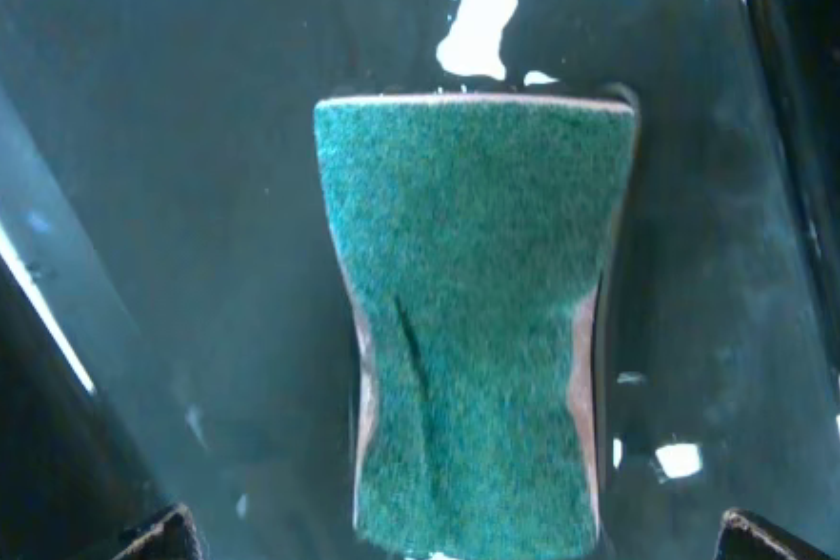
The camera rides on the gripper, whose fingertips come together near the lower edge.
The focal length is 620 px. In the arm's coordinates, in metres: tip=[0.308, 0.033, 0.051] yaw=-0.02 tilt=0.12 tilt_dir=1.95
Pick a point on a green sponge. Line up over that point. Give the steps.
Green sponge: pixel (473, 178)
Going straight down, the gripper lands at: (460, 451)
Error right in the picture: about 0.002 m
Error up in the picture: about 0.052 m
Picture right, in the arm's axes = (cos(yaw), sin(yaw)) = (cos(-0.02), sin(-0.02)) = (1.000, -0.020)
Picture up, in the arm's axes = (-sin(yaw), cos(yaw)) = (0.020, 1.000)
Move = error right * picture right + error up * picture up = 0.002 * (1.000, -0.020) + 0.052 * (0.020, 1.000) = (0.003, 0.052) m
Goal = tip + move = (0.308, 0.033) + (0.003, 0.052) = (0.311, 0.085) m
Length of the move = sqrt(0.003^2 + 0.052^2) = 0.052 m
Lined up already (within 0.02 m)? 0.052 >= 0.02, so no
